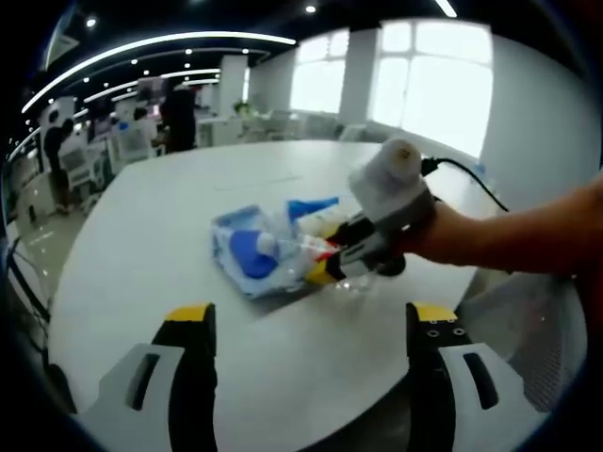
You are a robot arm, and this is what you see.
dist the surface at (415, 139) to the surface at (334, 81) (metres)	1.9
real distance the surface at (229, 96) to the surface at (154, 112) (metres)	3.0
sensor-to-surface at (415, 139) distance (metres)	2.2
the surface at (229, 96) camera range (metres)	4.4
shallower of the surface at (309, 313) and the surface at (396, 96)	surface at (309, 313)
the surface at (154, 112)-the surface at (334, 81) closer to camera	surface at (154, 112)
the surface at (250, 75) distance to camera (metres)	5.3
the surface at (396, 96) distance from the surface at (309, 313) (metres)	2.9
